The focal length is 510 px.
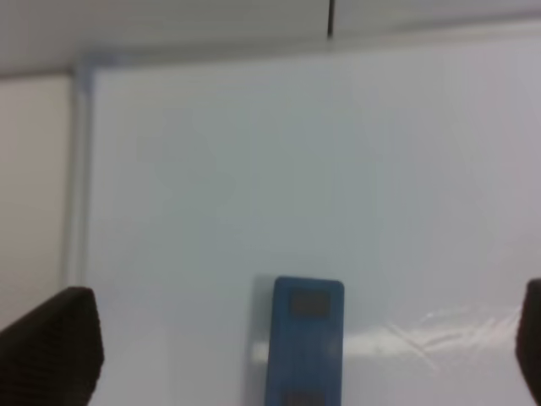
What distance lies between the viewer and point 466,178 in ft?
1.286

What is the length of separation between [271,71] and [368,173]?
115mm

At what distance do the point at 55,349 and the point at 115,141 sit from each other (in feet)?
1.073

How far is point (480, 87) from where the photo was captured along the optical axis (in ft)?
1.337

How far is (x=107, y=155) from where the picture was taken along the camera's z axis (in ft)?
1.329

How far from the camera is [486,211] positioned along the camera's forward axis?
386 mm

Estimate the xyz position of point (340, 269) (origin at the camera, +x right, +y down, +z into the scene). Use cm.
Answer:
(5.2, 5.1, 38.0)

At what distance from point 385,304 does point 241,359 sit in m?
0.110

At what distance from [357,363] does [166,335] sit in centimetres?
13.8

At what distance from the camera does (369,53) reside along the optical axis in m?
0.415

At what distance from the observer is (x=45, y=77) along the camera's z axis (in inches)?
16.97

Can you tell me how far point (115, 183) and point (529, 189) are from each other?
31.4cm

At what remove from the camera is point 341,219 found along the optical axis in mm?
388

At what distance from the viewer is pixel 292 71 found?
417 mm

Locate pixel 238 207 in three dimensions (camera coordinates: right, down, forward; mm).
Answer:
(-24, 6, 392)

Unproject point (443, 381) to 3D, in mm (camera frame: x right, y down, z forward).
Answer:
(121, 126, 361)

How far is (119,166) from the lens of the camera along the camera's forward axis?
0.402m

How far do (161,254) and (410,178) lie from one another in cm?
19.7
